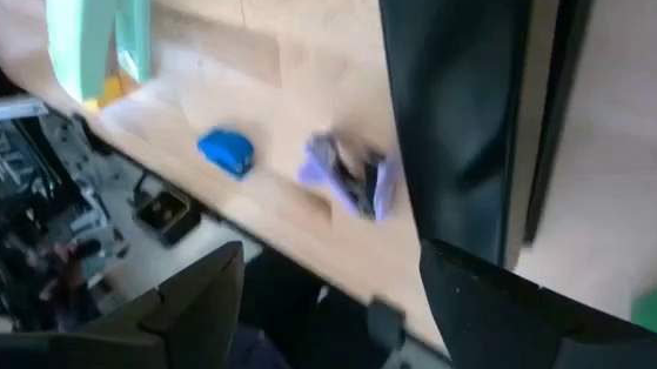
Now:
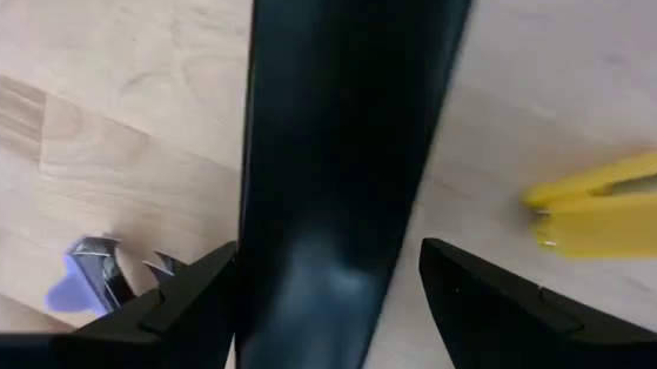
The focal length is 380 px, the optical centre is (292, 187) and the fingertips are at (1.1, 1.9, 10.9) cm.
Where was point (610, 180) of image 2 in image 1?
out of view
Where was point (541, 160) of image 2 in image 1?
out of view
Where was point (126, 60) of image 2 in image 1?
[321, 2]
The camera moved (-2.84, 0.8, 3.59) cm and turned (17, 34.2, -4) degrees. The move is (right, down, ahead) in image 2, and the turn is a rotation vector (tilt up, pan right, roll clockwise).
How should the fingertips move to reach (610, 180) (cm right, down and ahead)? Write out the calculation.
Same point in image 1: out of view, so can't triangulate
Estimated depth ≈ 9.3 cm
Right of the camera = (x − centre x) × depth / focal length = (610 − 292) × 9.3 / 380 = 7.8 cm
Down from the camera = (y − centre y) × depth / focal length = (180 − 187) × 9.3 / 380 = -0.2 cm
From the fingertips = (right, down, depth) − fingertips = (7.8, -0.2, 9.3) − (1.1, 1.9, 10.9) = (6.7, -2.1, -1.6) cm
Between the fingers? no
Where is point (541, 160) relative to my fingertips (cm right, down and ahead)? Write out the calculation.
Same point in image 1: out of view, so can't triangulate
Estimated depth ≈ 10.1 cm
Right of the camera = (x − centre x) × depth / focal length = (541 − 292) × 10.1 / 380 = 6.6 cm
Down from the camera = (y − centre y) × depth / focal length = (160 − 187) × 10.1 / 380 = -0.7 cm
From the fingertips = (right, down, depth) − fingertips = (6.6, -0.7, 10.1) − (1.1, 1.9, 10.9) = (5.5, -2.6, -0.8) cm
Between the fingers? no
